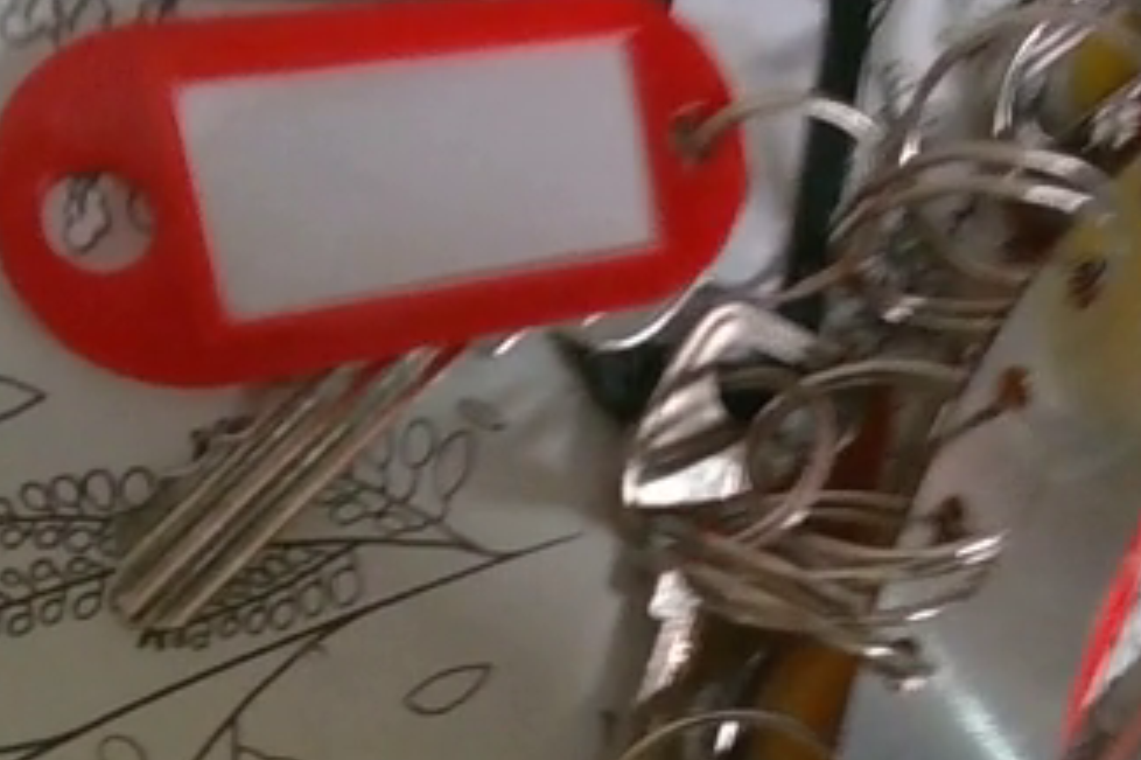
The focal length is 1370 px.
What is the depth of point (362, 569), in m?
0.096
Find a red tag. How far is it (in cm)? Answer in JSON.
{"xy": [376, 176], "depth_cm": 8.9}
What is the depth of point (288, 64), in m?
0.084
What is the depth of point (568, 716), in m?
0.106
